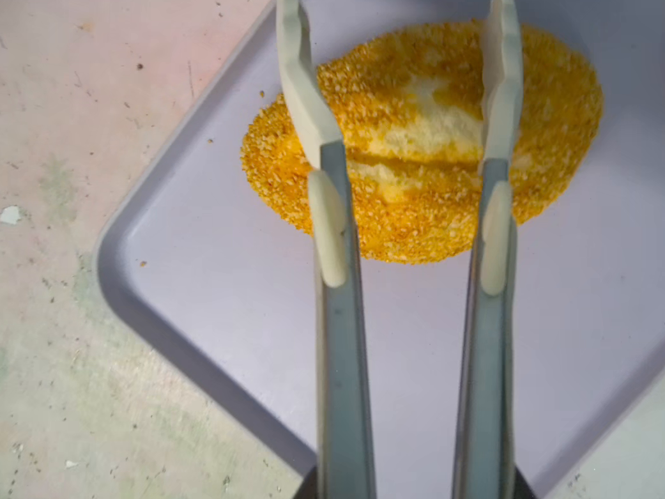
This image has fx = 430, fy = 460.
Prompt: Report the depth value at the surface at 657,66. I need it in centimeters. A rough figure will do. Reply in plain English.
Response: Looking through the camera, the surface at 657,66 is about 20 cm away.

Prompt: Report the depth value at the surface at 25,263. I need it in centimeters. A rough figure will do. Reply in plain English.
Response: Looking through the camera, the surface at 25,263 is about 27 cm away.

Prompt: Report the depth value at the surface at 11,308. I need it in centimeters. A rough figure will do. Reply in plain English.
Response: Looking through the camera, the surface at 11,308 is about 28 cm away.

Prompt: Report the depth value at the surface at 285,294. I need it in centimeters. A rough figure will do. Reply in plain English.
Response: Looking through the camera, the surface at 285,294 is about 25 cm away.

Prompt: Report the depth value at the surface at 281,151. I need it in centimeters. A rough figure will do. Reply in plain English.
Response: Looking through the camera, the surface at 281,151 is about 21 cm away.

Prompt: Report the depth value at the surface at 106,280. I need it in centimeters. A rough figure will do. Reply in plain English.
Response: Looking through the camera, the surface at 106,280 is about 25 cm away.

